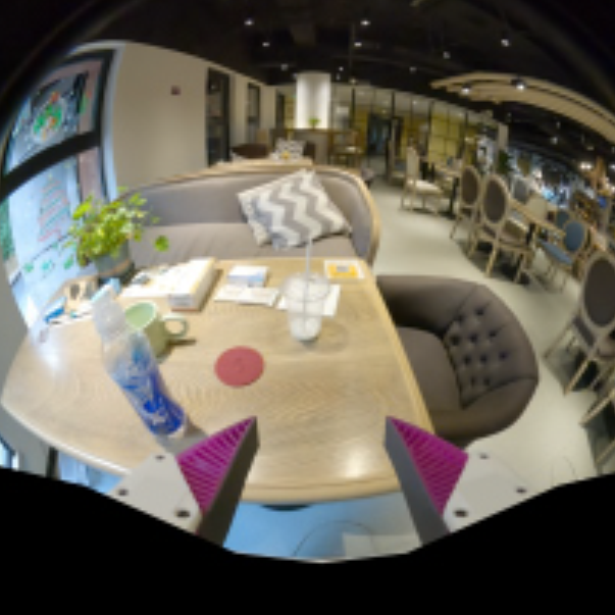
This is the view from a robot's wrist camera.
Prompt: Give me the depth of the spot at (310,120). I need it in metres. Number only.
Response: 3.978

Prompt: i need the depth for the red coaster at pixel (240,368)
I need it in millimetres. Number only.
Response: 454

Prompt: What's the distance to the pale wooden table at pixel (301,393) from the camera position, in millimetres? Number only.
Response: 418

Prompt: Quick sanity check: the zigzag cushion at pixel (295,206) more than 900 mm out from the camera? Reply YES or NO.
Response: YES

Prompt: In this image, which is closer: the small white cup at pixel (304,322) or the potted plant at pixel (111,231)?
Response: small white cup

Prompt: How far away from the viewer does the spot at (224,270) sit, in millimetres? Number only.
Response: 704

